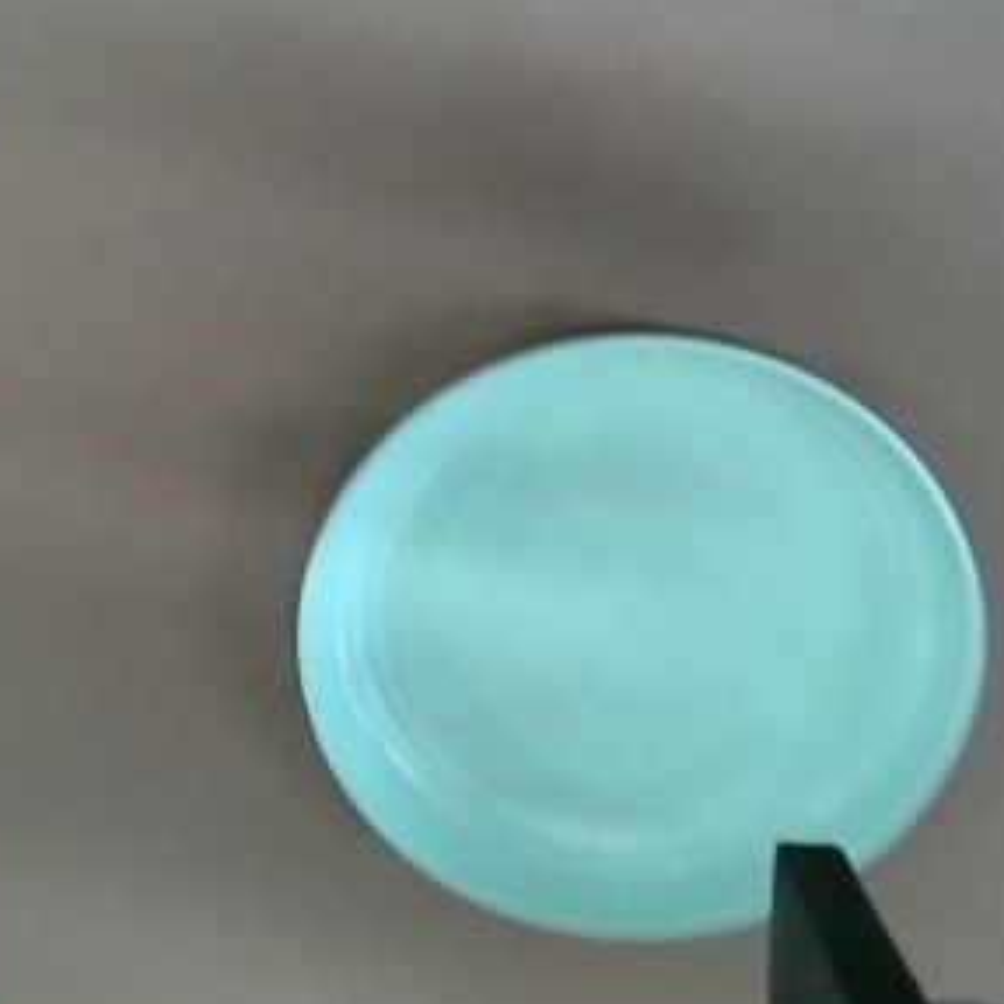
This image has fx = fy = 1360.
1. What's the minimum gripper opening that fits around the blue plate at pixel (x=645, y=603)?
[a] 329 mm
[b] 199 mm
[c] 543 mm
b
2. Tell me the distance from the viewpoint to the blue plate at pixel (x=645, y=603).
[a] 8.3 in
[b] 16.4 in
b
